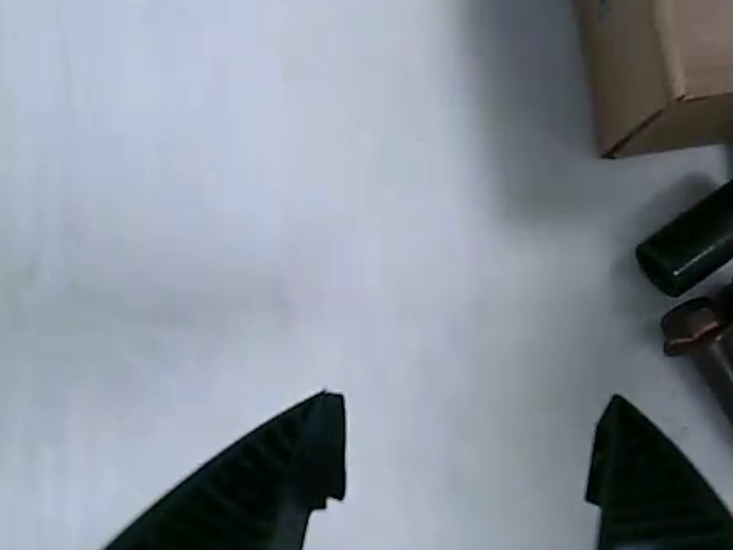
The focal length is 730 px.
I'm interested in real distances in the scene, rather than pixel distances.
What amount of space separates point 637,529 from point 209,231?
0.15 metres

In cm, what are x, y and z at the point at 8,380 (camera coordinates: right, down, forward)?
(-10.1, 3.0, 20.7)

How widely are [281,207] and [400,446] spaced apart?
0.08 meters

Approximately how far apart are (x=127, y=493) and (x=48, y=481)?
2.2 centimetres

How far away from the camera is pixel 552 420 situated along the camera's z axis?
20.5cm

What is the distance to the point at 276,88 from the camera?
0.21m

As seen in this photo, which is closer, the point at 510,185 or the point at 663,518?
the point at 663,518

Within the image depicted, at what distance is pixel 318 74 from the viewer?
0.687 feet

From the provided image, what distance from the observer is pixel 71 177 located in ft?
0.69

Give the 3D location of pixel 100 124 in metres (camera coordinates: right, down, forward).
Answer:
(-0.076, -0.043, 0.210)

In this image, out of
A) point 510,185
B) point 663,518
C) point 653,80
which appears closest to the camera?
point 663,518

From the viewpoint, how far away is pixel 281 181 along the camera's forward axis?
0.21 meters

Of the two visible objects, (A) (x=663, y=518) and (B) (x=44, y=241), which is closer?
(A) (x=663, y=518)

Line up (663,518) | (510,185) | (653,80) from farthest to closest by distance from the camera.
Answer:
1. (510,185)
2. (653,80)
3. (663,518)

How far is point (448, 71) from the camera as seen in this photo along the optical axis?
0.685 feet

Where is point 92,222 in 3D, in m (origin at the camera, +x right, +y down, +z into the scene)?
(-0.078, -0.015, 0.209)

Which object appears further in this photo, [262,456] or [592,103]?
[592,103]

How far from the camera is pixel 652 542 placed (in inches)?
3.51

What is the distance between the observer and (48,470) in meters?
0.21

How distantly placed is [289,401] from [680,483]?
4.91 inches

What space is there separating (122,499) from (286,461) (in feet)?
0.37

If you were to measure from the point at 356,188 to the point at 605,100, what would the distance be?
0.234 ft

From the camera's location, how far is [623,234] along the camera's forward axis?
0.21m
